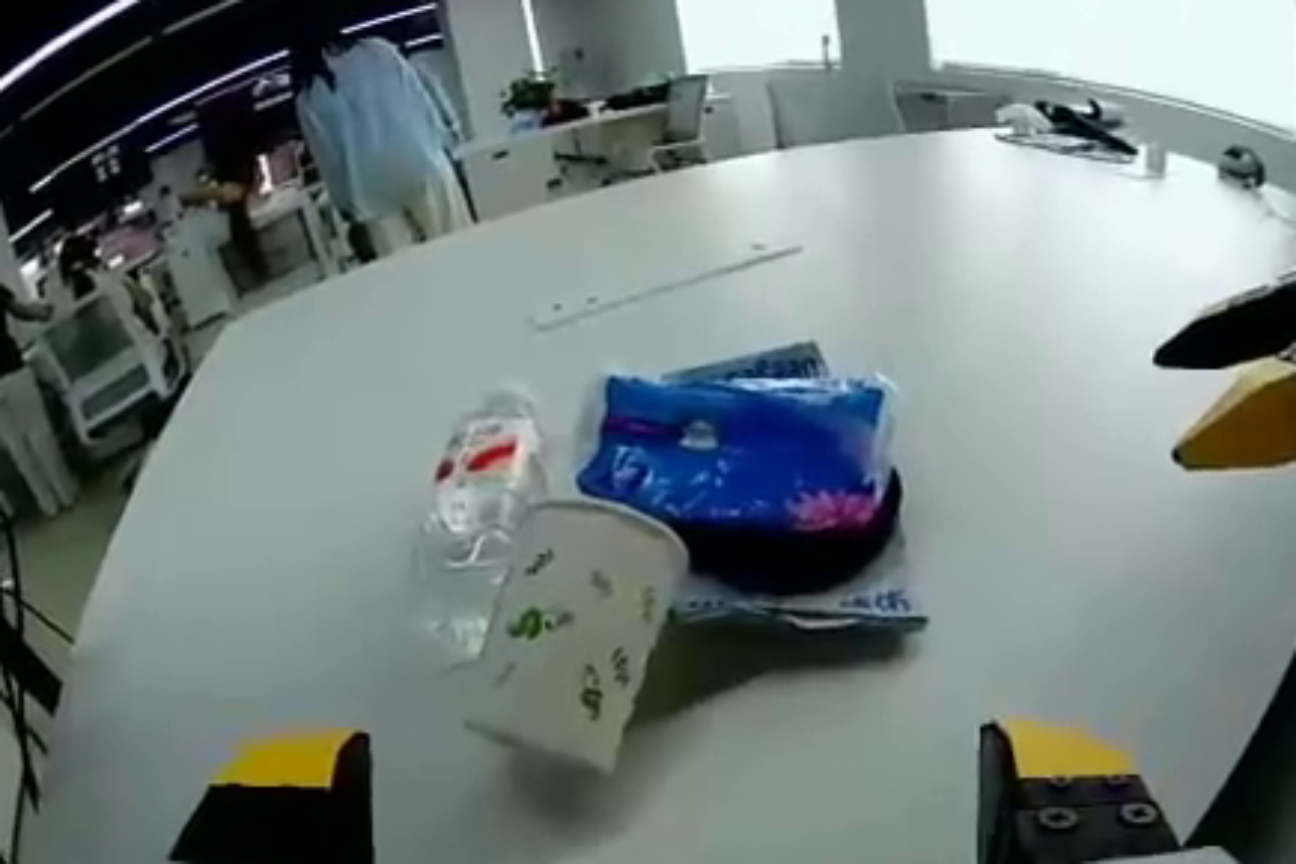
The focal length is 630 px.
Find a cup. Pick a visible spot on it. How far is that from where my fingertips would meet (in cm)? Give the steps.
Where the fingertips would meet: at (663, 700), depth ≈ 12.4 cm
Cup: at (591, 582), depth ≈ 19.4 cm
Ahead = object depth − fingertip depth = 19.4 − 12.4 = 7.0 cm
Right of the fingertips ≈ -2.4 cm
Down from the fingertips ≈ -1.1 cm
Total distance = √(ahead² + right² + down²) = √(7.0² + (-2.4)² + (-1.1)²) = 7.5 cm
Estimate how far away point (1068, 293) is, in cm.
47.9
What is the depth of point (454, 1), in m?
4.435
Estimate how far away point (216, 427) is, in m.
0.525
